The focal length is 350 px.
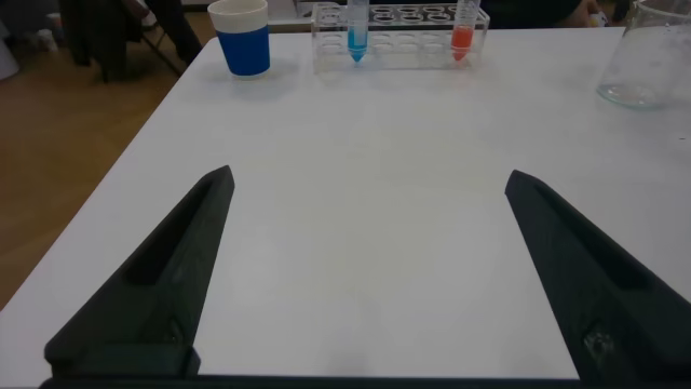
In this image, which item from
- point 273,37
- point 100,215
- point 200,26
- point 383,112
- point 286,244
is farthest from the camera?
point 200,26

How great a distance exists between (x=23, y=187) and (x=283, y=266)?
172.3 cm

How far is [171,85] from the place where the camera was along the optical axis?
2069 millimetres

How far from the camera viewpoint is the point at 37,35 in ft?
7.988

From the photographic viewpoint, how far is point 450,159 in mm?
358

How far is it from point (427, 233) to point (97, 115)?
2117 millimetres

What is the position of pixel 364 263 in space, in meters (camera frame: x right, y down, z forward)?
(0.019, 0.054, 0.269)

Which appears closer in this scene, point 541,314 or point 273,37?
point 541,314

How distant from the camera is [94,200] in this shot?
325mm

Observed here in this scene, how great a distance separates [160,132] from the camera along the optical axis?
404mm

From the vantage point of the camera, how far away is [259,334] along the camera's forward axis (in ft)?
0.759

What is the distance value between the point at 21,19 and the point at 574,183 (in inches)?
141.34

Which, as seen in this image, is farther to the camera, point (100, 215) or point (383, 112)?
point (383, 112)

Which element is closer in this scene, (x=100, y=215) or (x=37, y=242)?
(x=100, y=215)

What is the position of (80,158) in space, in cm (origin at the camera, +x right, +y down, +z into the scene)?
(-117.8, -15.8, 156.9)

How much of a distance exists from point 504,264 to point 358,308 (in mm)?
118

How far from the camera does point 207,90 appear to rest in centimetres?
47.5

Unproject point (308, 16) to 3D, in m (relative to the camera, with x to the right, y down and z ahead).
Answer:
(-0.183, -1.030, 2.028)

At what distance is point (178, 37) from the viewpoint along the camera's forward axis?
6.049 feet

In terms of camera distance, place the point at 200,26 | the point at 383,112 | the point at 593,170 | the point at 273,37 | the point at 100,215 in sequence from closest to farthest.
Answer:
1. the point at 100,215
2. the point at 593,170
3. the point at 383,112
4. the point at 273,37
5. the point at 200,26

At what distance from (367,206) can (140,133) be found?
283mm

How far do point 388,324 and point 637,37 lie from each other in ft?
1.370

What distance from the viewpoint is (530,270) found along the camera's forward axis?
0.856ft
